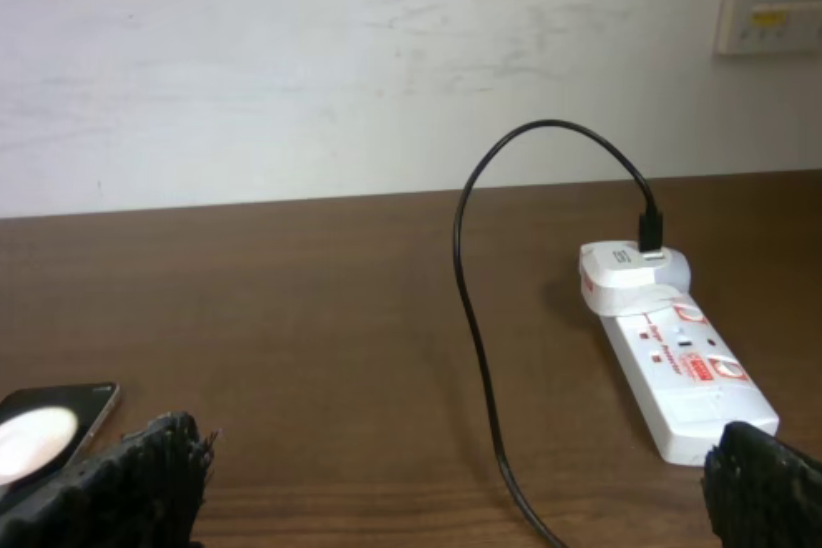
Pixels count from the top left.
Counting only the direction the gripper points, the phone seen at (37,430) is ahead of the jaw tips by 175 mm.
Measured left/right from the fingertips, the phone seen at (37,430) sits 260 mm left.
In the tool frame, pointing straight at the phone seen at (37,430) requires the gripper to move down.
